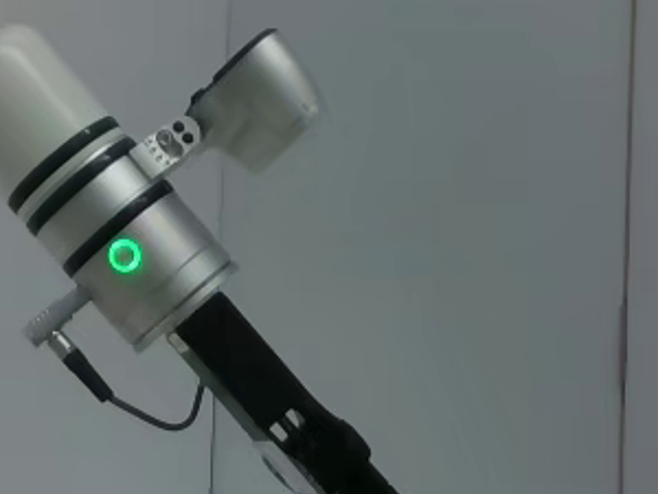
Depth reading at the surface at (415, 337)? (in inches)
36.1 in.
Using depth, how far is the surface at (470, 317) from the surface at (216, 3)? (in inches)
13.7 in.
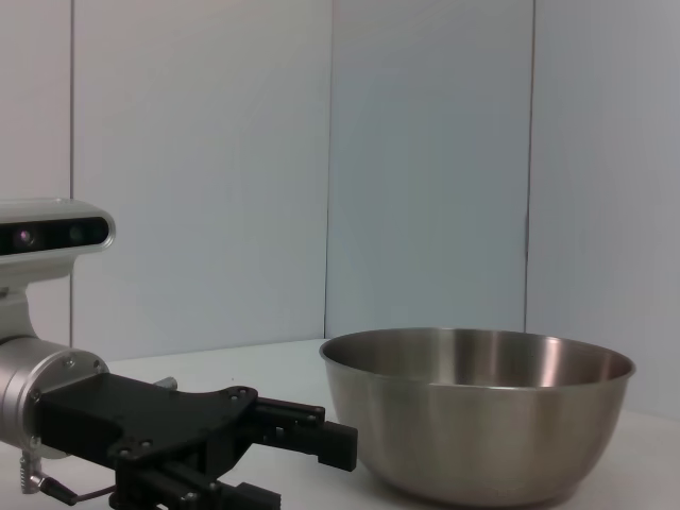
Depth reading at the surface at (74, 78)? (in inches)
31.7 in.
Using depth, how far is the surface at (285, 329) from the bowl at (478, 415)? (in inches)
26.9 in.
